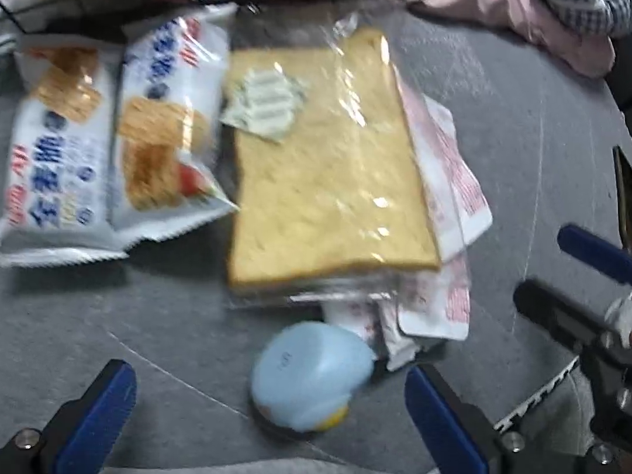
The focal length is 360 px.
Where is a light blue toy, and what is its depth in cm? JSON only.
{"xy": [309, 370], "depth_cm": 12.4}
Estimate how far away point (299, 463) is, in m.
0.152
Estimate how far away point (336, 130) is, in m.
0.150
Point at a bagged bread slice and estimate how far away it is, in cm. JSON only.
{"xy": [332, 201], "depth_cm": 14.3}
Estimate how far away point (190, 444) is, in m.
0.144
